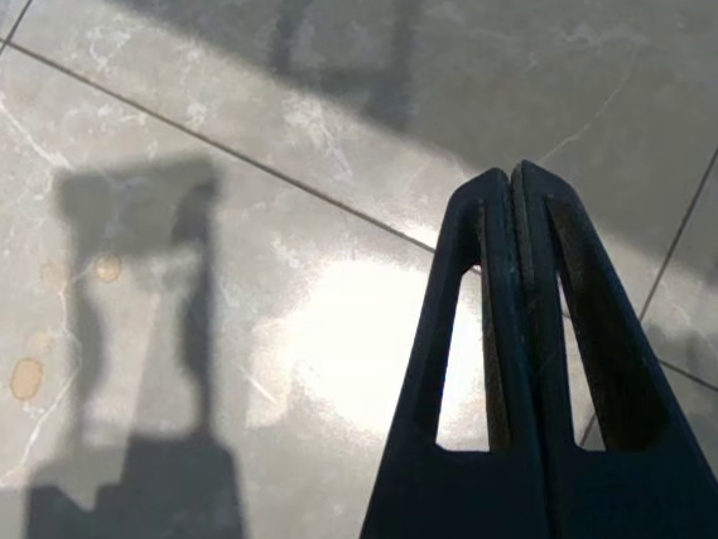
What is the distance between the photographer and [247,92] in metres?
0.687

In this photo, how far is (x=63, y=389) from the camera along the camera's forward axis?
0.690 meters

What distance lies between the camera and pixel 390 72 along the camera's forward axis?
0.667 meters

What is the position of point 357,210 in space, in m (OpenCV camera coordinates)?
(0.000, -0.048, 0.661)

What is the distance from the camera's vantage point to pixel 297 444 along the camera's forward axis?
0.652m

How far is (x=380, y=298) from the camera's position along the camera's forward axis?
65.1cm

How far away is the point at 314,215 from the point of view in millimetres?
667

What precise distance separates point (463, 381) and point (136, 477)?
0.922 ft

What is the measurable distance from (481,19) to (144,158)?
1.003 ft

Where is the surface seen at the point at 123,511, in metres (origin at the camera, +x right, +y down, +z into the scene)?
(-0.185, 0.191, 0.672)

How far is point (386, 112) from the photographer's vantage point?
665 millimetres

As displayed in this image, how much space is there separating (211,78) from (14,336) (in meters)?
0.268

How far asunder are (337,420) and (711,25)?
0.439 m

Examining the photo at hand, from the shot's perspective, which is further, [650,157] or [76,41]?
[76,41]

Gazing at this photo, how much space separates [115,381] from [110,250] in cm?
10.8

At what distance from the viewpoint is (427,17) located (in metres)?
0.666

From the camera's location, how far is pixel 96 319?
0.691m

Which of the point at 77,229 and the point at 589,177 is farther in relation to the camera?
the point at 77,229

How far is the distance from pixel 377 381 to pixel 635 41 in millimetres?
347

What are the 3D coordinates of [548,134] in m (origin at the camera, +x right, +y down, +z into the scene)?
(0.153, -0.109, 0.639)

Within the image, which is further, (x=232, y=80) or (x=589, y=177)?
(x=232, y=80)
